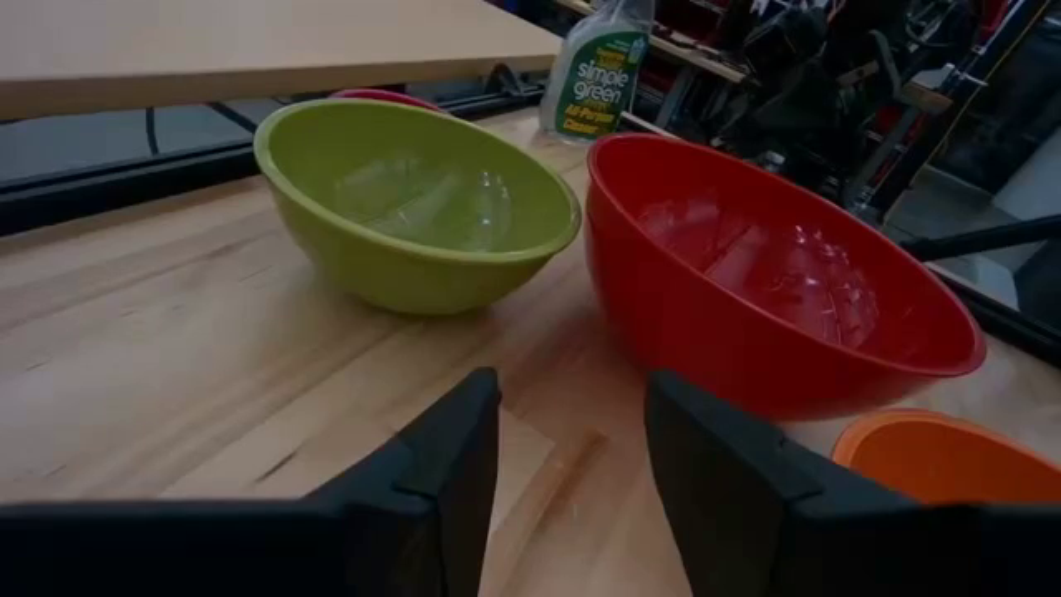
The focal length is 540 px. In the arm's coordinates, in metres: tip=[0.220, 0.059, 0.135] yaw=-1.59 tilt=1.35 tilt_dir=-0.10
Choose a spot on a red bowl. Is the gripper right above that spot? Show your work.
Red bowl: pixel (780, 272)
Spot straight below the gripper: below the picture
Error right in the picture ≈ 0.217 m
Error up in the picture ≈ 0.283 m
Picture right, in the arm's axes = (cos(yaw), sin(yaw)) = (cos(-1.59), sin(-1.59)) = (-0.019, -1.000)
Picture up, in the arm's axes = (-sin(yaw), cos(yaw)) = (1.000, -0.019)
Move = error right × picture right + error up × picture up = 0.217 × (-0.019, -1.000) + 0.283 × (1.000, -0.019) = (0.279, -0.222) m
Goal = tip + move = (0.220, 0.059) + (0.279, -0.222) = (0.499, -0.163) m
Length of the move = √(0.279² + (-0.222)²) = 0.357 m
Lined up (within 0.02 m)? 0.357 ≥ 0.02, so no
